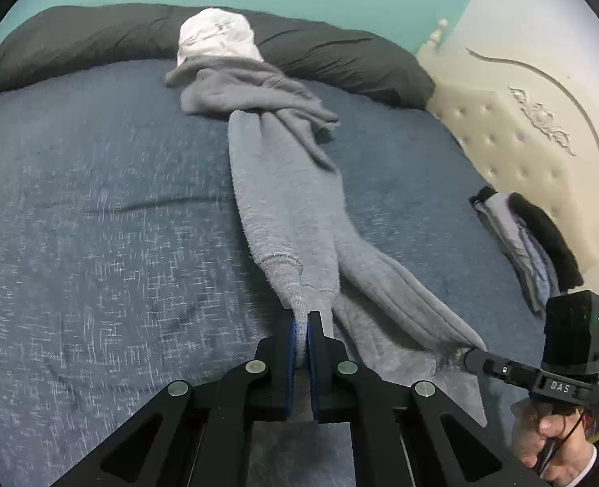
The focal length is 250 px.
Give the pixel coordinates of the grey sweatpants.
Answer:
(291, 201)

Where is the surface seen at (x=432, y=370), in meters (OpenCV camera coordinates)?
(0.115, 0.109, 0.175)

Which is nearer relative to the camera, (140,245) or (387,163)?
(140,245)

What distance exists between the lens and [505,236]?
0.481 meters

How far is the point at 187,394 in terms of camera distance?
0.059 metres

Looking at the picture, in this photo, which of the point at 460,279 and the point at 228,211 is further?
the point at 460,279

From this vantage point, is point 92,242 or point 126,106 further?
point 126,106

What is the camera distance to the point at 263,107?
1.297 ft

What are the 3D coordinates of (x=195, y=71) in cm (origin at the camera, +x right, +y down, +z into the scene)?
(-22.1, -36.8, 41.1)

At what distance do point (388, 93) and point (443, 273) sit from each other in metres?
0.771

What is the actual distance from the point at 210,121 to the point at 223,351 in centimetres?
37.4

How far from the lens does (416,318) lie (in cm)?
16.4

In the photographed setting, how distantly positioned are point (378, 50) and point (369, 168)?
2.194 ft

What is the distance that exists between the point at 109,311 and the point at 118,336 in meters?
0.024

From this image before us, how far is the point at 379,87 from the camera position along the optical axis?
2.549 ft

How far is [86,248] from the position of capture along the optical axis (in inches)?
7.23

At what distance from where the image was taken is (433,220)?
0.448 metres

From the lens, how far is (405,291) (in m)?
0.171
